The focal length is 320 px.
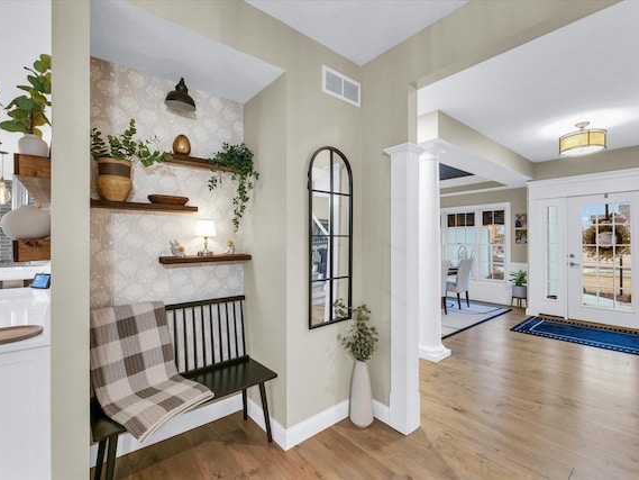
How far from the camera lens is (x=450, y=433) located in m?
2.20

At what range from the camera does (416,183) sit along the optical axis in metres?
2.24

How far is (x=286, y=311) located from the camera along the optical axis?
6.74ft

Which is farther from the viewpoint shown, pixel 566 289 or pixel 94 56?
pixel 566 289

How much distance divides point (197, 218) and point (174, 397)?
1177mm

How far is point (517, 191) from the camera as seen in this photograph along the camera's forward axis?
632cm

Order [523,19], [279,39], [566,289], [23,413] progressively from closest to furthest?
[23,413]
[523,19]
[279,39]
[566,289]

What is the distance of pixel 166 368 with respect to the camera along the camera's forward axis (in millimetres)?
1989

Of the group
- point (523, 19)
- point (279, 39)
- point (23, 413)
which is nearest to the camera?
point (23, 413)

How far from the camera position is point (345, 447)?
2036mm

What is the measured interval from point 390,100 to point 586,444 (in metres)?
2.68

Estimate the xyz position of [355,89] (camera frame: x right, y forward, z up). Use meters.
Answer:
(0.28, 2.45, 1.17)

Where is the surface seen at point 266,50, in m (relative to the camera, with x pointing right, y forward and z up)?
(-0.33, 1.97, 1.19)

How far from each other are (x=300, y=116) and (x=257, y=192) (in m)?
0.62

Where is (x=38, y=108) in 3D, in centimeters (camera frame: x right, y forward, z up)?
(-136, 152, 64)

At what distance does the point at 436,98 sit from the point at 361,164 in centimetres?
137

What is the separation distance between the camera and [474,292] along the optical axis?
6.94 m

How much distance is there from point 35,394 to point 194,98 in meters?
1.98

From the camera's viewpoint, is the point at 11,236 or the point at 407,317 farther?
the point at 407,317

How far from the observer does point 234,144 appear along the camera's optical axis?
247 centimetres

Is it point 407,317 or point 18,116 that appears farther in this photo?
point 407,317

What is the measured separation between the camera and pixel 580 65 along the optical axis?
2.61 meters

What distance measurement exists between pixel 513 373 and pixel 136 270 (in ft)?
11.6
